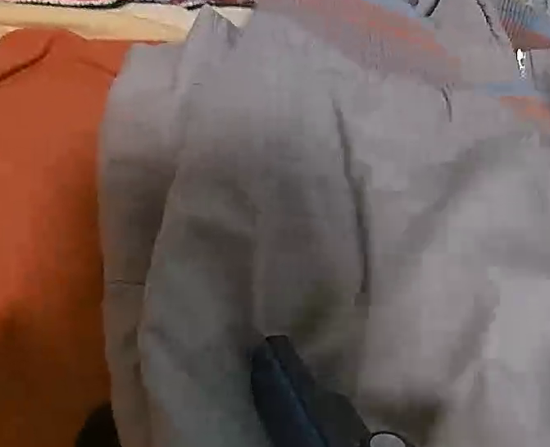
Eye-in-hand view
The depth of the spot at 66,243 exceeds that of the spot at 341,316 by three centimetres.
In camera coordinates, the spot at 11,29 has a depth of twenty-three centimetres.
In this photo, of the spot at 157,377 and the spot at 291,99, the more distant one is the spot at 291,99.
